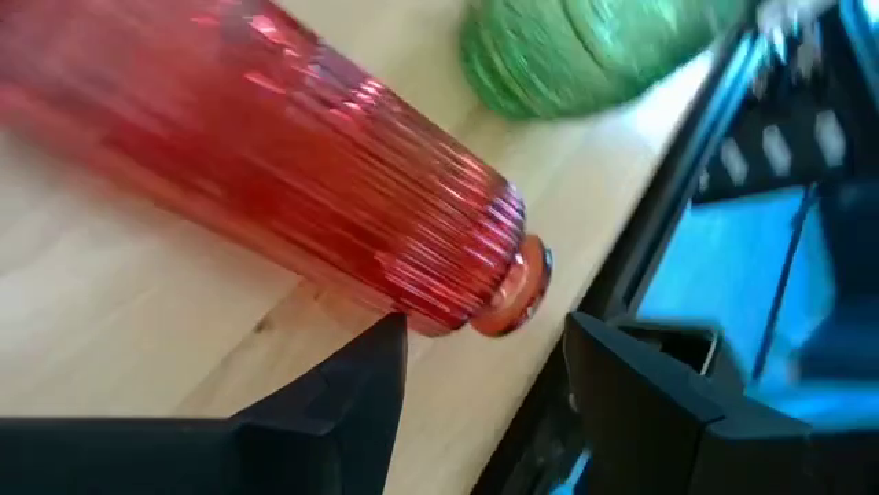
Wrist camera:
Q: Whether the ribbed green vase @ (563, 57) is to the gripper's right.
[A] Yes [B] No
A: A
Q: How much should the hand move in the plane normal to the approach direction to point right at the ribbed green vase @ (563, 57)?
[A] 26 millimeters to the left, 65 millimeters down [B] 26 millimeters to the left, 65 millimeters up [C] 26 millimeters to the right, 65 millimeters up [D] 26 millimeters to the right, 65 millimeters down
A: C
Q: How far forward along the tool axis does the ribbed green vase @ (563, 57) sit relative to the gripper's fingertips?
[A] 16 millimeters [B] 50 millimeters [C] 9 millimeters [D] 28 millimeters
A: B
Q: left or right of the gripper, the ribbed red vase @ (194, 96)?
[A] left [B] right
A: A
